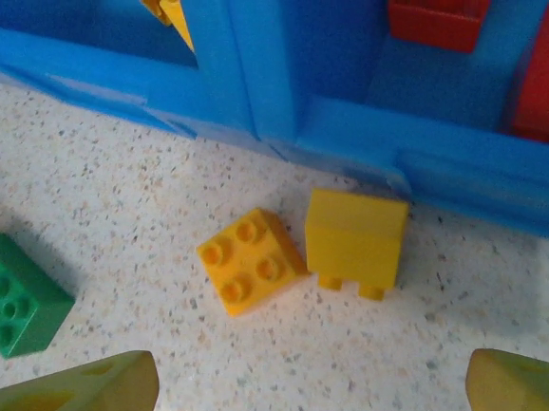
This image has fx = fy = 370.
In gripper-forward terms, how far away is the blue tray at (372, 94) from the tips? 8.8 cm.
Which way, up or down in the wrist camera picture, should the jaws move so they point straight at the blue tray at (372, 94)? Up.
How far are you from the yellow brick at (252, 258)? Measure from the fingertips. 5.7 cm.
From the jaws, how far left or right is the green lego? 12.5 cm left.
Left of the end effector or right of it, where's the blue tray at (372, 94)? Right.
